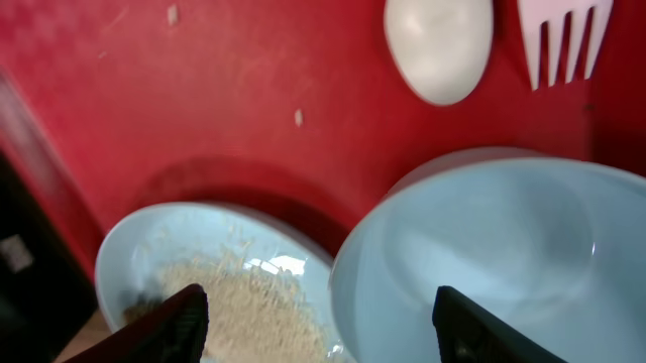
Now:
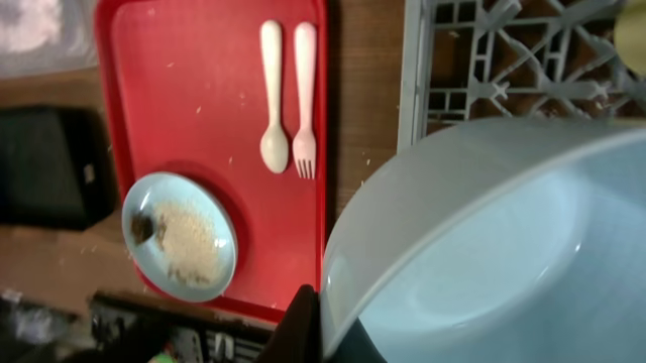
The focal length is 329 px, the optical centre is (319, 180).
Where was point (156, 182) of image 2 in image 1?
[147, 229]
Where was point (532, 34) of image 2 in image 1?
out of view
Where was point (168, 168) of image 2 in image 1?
[159, 197]
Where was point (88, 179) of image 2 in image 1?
[19, 265]
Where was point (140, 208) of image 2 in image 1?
[138, 286]
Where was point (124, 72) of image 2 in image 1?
out of view
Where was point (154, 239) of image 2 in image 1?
hidden
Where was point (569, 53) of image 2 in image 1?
out of view
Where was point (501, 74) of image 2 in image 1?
out of view
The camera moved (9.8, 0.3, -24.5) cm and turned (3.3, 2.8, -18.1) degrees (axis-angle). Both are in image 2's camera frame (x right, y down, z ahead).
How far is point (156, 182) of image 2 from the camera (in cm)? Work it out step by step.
In image 1: (147, 229)
Lens distortion: small
Without the rotation = (147, 229) rotated by (-3.3, -2.8, 18.1) degrees = (115, 189)
Shift in x = 115 - 156 = -41 px
Pixels from centre = 115 - 319 = -204 px
Depth = (focal length * move right - pixels from centre * move ahead) / shift = (329 * 9.8 - (-204) * (-24.5)) / (-41) = (3224.2 - 4998) / (-41) = -1773.8 / (-41) = 43.3 cm
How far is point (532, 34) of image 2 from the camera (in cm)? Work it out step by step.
In image 1: out of view, so can't triangulate
Depth by eye: about 25.7 cm
